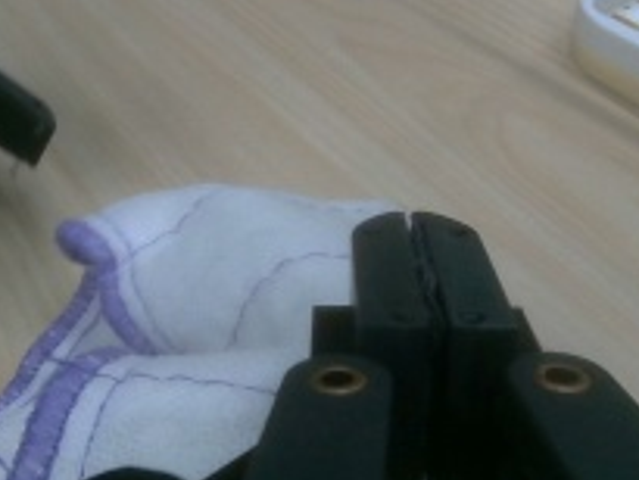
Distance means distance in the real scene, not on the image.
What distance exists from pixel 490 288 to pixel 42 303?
18.9 cm

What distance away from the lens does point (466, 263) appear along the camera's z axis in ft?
0.301

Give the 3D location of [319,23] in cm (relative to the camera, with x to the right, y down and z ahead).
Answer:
(0.0, -10.4, 32.3)

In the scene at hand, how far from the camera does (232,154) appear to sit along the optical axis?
0.891 ft

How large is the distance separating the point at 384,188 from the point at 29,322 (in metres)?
0.131

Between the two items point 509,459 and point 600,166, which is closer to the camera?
point 509,459

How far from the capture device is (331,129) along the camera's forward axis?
0.275 metres

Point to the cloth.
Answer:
(201,269)

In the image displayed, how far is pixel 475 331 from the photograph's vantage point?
76 millimetres

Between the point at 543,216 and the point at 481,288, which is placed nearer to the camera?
the point at 481,288

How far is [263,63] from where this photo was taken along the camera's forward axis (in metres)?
0.307

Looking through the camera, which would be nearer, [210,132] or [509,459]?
[509,459]

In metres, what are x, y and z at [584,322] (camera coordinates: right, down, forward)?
(0.083, 0.026, 0.209)

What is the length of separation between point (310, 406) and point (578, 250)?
7.23 inches

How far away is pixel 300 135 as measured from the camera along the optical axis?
27.4 cm

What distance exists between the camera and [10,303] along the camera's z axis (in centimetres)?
23.5

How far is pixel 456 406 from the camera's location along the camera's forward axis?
0.251ft
